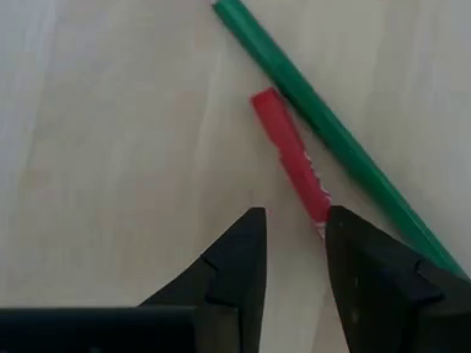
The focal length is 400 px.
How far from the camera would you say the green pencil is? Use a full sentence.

The camera depth at the green pencil is 4.5 in.

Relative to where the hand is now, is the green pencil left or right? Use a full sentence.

To line up with the green pencil, the gripper must shift left.

